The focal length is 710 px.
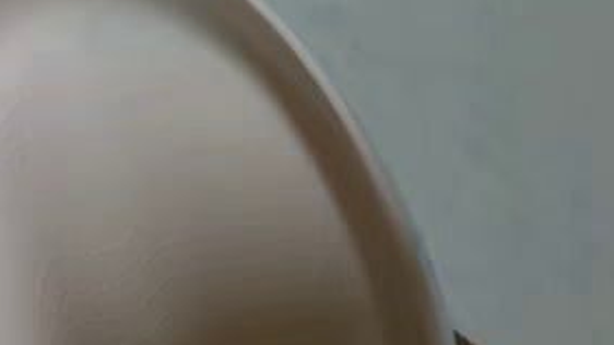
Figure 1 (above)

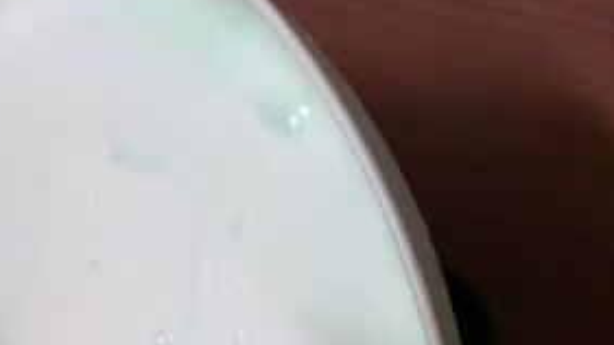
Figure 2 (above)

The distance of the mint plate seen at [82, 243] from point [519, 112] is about 21 cm.
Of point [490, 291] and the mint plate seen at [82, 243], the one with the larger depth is point [490, 291].
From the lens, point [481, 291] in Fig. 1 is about 51 cm away.
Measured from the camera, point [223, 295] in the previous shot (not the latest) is 13 cm away.
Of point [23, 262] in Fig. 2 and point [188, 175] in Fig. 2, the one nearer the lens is point [188, 175] in Fig. 2.
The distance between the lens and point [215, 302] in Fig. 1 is 13 cm.
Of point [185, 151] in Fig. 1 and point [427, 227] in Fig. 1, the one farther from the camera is point [427, 227] in Fig. 1.
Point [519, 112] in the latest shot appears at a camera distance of 31 cm.
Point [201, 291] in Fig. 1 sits 13 cm from the camera.
